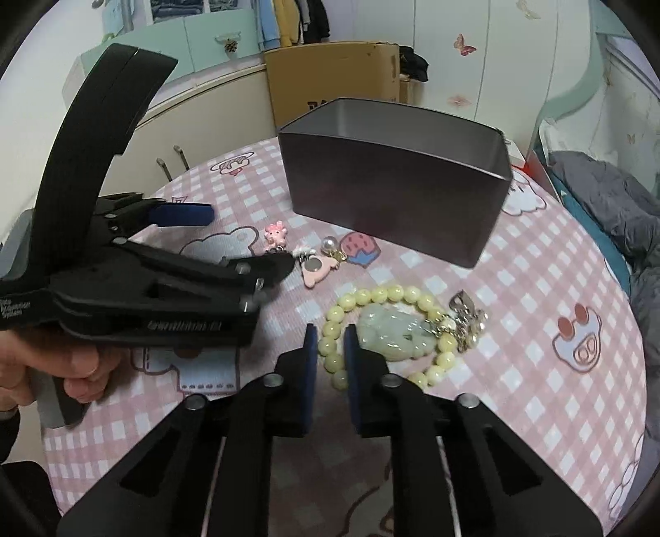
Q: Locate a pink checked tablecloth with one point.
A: column 535, row 268
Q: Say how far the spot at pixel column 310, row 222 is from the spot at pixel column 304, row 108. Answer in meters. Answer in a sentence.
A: The distance of the spot at pixel column 310, row 222 from the spot at pixel column 304, row 108 is about 0.840 m.
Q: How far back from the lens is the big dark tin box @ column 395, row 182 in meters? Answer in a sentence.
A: From where the picture was taken, the big dark tin box @ column 395, row 182 is about 0.130 m away.
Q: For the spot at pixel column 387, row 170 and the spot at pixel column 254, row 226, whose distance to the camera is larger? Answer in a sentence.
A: In terms of distance to the camera, between the spot at pixel column 387, row 170 and the spot at pixel column 254, row 226 the larger belongs to the spot at pixel column 254, row 226.
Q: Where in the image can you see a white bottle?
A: This image doesn't seem to have a white bottle in it.
